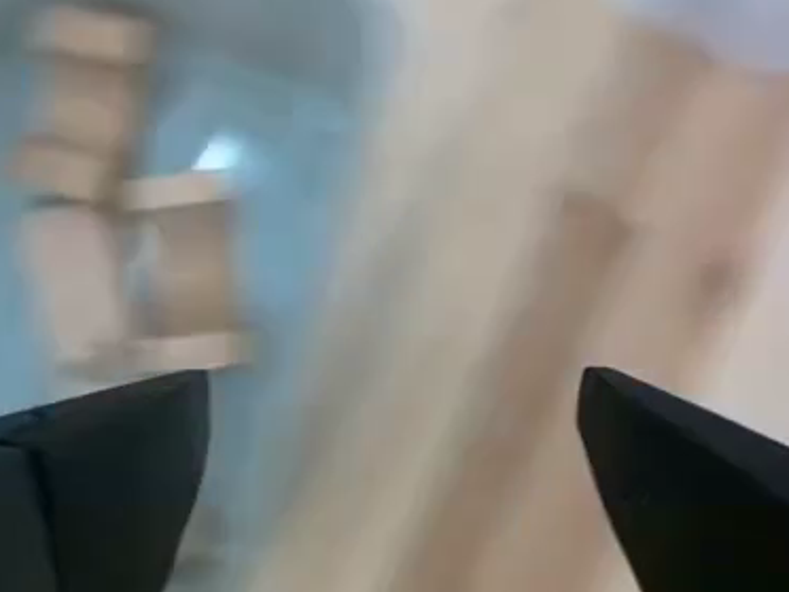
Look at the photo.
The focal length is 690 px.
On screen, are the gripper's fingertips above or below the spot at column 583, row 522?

above

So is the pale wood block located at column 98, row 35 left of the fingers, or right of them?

left

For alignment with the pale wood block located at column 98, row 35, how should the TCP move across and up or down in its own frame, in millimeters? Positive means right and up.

(-94, 55)

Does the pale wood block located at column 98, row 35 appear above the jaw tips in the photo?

yes

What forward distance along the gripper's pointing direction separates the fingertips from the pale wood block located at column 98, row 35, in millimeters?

160

